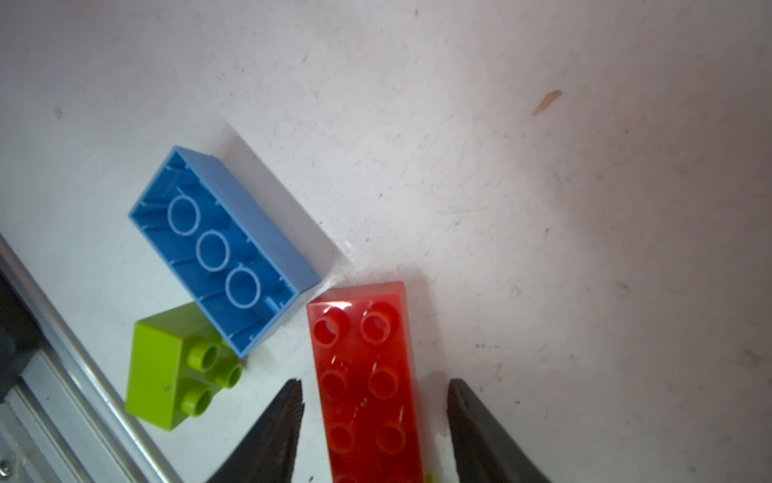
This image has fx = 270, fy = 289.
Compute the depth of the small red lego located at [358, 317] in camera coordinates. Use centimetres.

The camera is separated from the small red lego located at [358, 317] by 8.6 cm.

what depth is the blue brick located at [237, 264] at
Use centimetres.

The blue brick located at [237, 264] appears at a camera distance of 9.6 cm.

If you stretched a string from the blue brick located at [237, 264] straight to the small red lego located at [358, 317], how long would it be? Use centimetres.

The direct distance between the blue brick located at [237, 264] and the small red lego located at [358, 317] works out to 4.7 cm.

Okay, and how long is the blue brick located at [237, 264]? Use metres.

The estimated length of the blue brick located at [237, 264] is 0.063 m.

